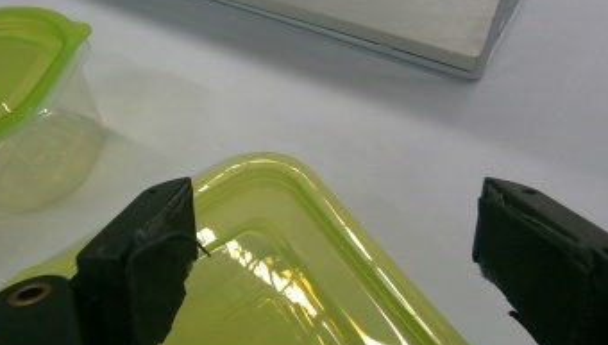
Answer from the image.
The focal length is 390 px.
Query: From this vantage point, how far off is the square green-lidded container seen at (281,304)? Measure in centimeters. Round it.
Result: 16 cm.
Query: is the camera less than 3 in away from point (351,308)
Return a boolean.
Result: False
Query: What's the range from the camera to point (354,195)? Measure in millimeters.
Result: 188 mm from the camera.
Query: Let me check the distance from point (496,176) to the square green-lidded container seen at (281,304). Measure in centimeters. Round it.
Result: Best guess: 12 cm.
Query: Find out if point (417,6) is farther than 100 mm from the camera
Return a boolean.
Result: True
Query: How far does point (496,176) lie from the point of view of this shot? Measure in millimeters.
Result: The camera is 187 mm from point (496,176).
